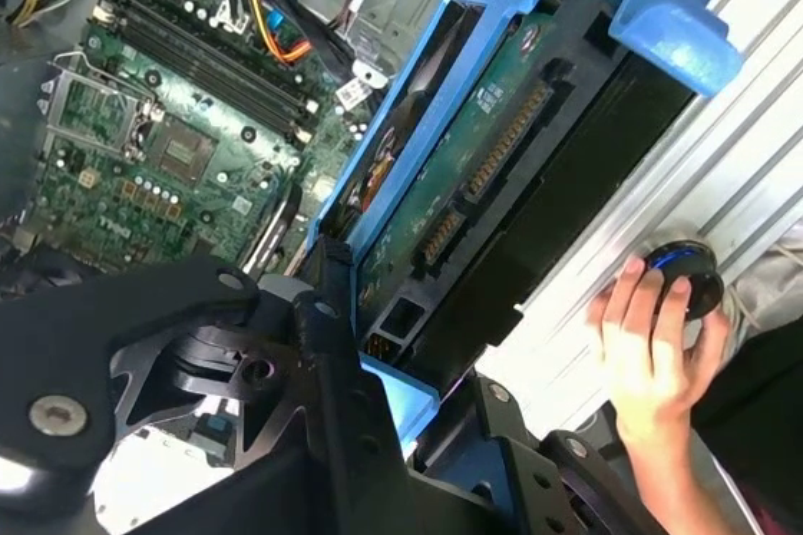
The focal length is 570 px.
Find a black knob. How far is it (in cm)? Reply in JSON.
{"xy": [704, 290], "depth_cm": 43.2}
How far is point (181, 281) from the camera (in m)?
0.100
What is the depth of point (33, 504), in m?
0.063
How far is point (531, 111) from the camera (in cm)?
10.9
